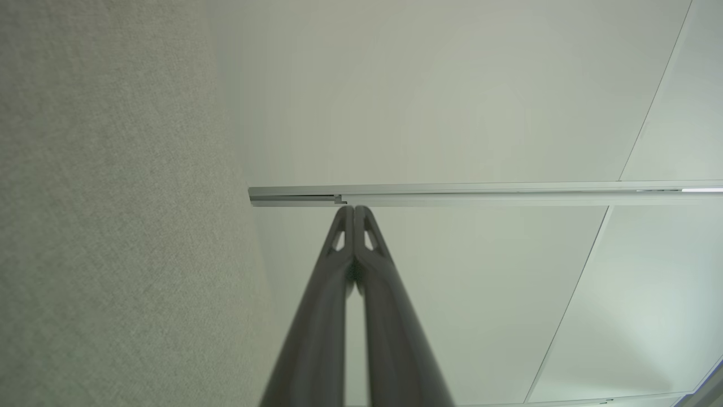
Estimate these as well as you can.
Question: Between point (648, 134) and point (58, 237), which is nearer the lens? Use a full sentence.
Answer: Between point (58, 237) and point (648, 134), the lens is nearest to point (58, 237).

Question: How far away from the viewer does point (66, 313) sit (inches)? Use a full sentence.
Answer: In camera coordinates, point (66, 313) has a depth of 5.5 inches.

Question: Camera-to-point (454, 125) range (inches)? Use a full sentence.
Answer: Relative to the camera, point (454, 125) sits at a depth of 26.0 inches.

